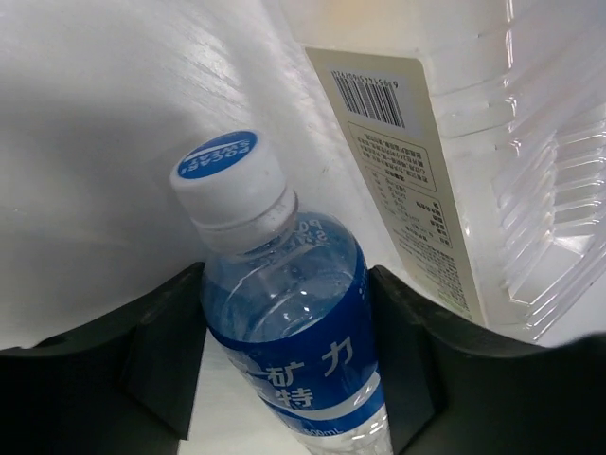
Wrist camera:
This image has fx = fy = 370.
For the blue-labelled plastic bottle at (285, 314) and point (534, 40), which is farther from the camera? point (534, 40)
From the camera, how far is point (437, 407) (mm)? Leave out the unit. 72
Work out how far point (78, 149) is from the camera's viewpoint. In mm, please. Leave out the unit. 109
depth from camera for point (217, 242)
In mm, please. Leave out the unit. 110
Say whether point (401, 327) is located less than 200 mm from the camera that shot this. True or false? True
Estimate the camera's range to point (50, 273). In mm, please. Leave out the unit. 119
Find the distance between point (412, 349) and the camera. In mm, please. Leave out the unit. 88
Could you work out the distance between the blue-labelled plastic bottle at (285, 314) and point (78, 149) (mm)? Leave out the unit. 79
